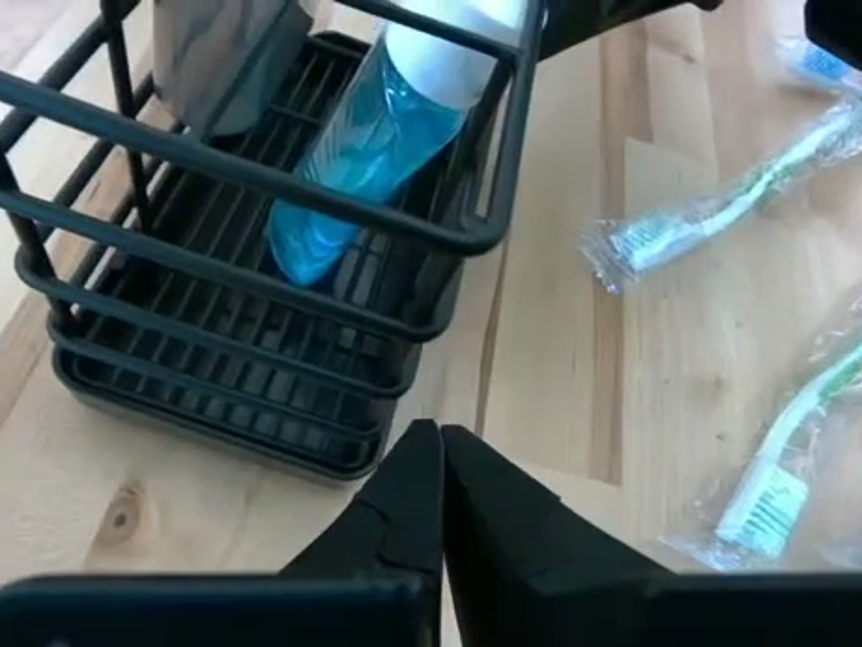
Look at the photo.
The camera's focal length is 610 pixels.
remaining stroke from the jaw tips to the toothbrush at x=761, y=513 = 1.3 in
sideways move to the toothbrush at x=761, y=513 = 3.4 in right
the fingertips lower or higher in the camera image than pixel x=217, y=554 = higher
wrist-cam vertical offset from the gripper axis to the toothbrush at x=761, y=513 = 1.5 in down
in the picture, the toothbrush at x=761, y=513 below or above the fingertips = below
